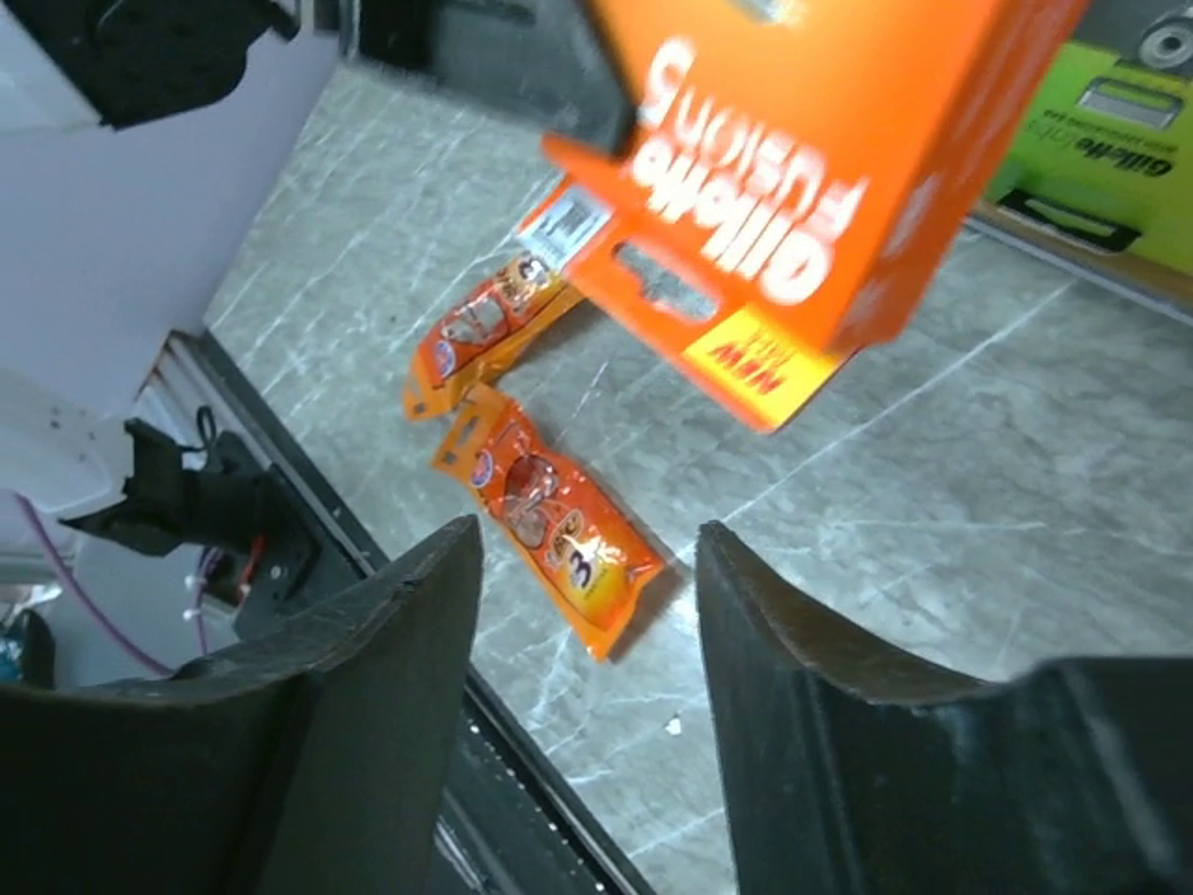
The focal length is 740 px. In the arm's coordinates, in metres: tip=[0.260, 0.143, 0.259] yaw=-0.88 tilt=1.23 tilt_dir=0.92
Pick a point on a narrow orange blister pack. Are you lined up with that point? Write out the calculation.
Narrow orange blister pack: at (593, 564)
Where the gripper would land if it went straight down: (889, 605)
Offset right in the image ≈ -0.156 m
Offset up in the image ≈ 0.028 m
Image right, in the arm's axes = (cos(yaw), sin(yaw)) = (cos(-0.88), sin(-0.88)) = (0.637, -0.771)
Image up, in the arm's axes = (-sin(yaw), cos(yaw)) = (0.771, 0.637)
Move = offset right × image right + offset up × image up = -0.156 × (0.637, -0.771) + 0.028 × (0.771, 0.637) = (-0.078, 0.138) m
New position = tip + move = (0.260, 0.143) + (-0.078, 0.138) = (0.182, 0.281) m
Length of the move = √((-0.078)² + 0.138²) = 0.159 m
Lined up (within 0.02 m)? 0.159 ≥ 0.02, so no
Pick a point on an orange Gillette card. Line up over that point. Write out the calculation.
Orange Gillette card: at (817, 144)
Where the gripper would land if it went straight down: (889, 605)
Offset right in the image ≈ 0.057 m, ignoring height (the point only appears left of the landing spot because of the viewpoint)
Offset up in the image ≈ 0.062 m
Image right, in the arm's axes = (cos(yaw), sin(yaw)) = (cos(-0.88), sin(-0.88)) = (0.637, -0.771)
Image up, in the arm's axes = (-sin(yaw), cos(yaw)) = (0.771, 0.637)
Move = offset right × image right + offset up × image up = 0.057 × (0.637, -0.771) + 0.062 × (0.771, 0.637) = (0.084, -0.004) m
New position = tip + move = (0.260, 0.143) + (0.084, -0.004) = (0.344, 0.139) m
Length of the move = √(0.084² + (-0.004)²) = 0.084 m
Lined up to begin with (within 0.02 m)? 0.084 ≥ 0.02, so no
